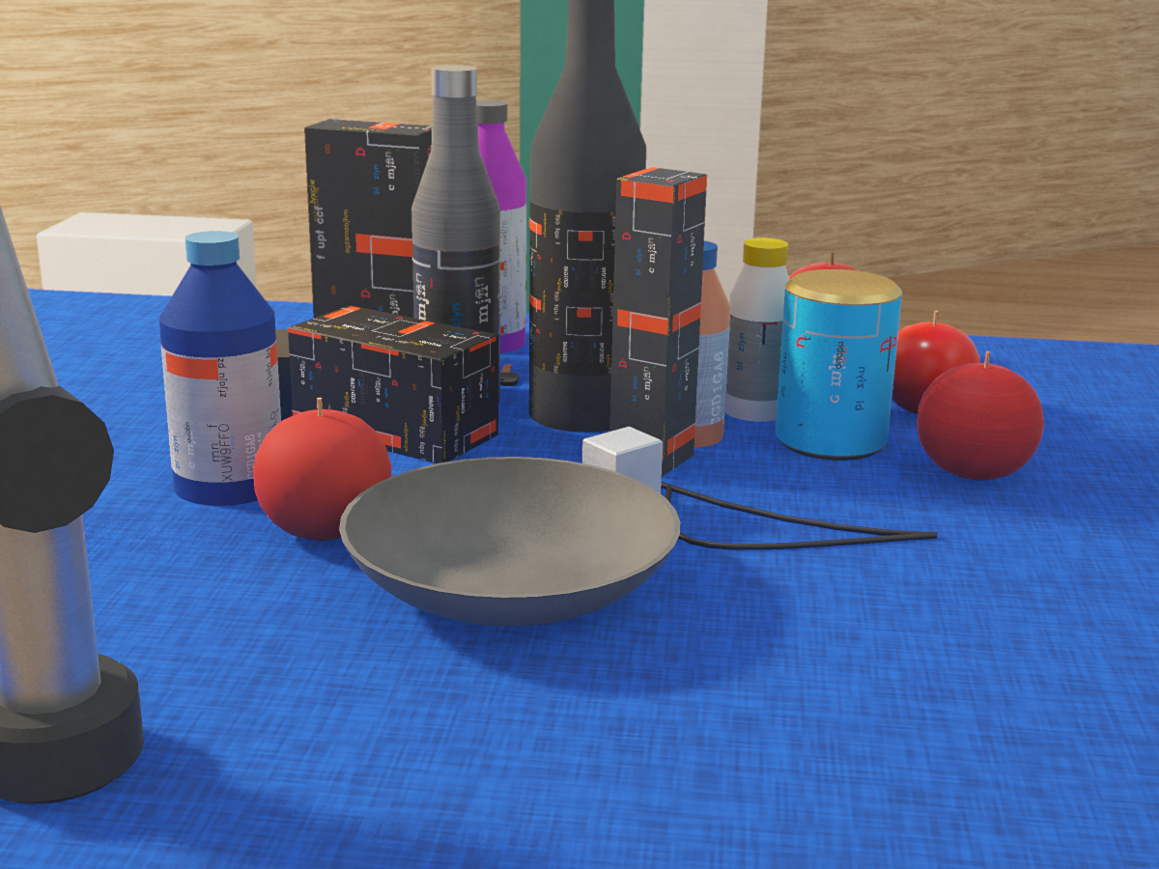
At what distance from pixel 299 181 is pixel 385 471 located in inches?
103.76

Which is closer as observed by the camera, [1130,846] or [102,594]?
[1130,846]

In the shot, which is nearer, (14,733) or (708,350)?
(14,733)

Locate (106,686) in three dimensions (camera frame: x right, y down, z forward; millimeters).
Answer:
(-196, 104, 612)

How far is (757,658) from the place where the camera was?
2.341 feet

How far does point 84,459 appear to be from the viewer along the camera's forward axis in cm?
55.9

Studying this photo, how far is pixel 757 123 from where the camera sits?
2801 mm

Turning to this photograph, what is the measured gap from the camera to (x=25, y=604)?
0.573 meters

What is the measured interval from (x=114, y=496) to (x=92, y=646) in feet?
0.967

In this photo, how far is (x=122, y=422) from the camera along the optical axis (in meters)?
0.998

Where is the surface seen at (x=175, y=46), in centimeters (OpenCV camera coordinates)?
(-85.1, -81.7, 311.4)

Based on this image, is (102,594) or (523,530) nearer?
(102,594)

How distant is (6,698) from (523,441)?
444 mm

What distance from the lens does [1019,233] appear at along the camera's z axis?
4.377 metres

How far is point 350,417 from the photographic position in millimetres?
819

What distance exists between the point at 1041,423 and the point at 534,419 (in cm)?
33.2

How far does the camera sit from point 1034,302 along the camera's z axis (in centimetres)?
398.0
